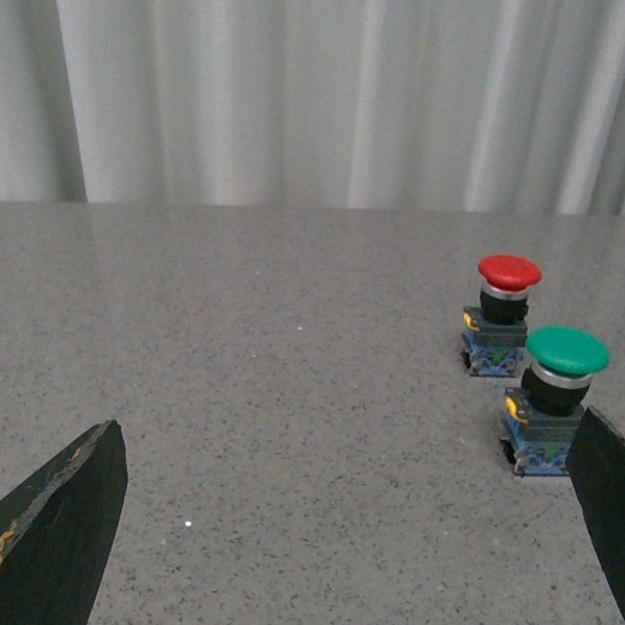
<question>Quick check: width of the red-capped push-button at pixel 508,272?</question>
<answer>36mm.</answer>
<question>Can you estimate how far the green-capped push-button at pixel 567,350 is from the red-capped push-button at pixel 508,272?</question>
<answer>86mm.</answer>
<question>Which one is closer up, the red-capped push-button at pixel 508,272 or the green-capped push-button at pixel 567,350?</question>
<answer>The green-capped push-button.</answer>
